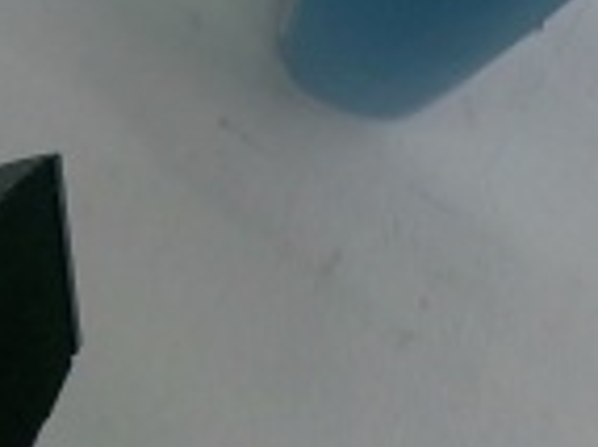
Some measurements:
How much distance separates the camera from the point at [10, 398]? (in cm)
The depth is 9.0 centimeters.
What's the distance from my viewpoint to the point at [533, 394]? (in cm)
The depth is 24.1 centimeters.
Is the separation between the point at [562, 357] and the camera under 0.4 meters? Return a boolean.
true
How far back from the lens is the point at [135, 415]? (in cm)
23.4 centimeters.
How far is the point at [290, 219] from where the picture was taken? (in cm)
Somewhere near 23.6 centimeters.
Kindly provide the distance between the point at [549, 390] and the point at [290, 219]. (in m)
Best guess: 0.082 meters.
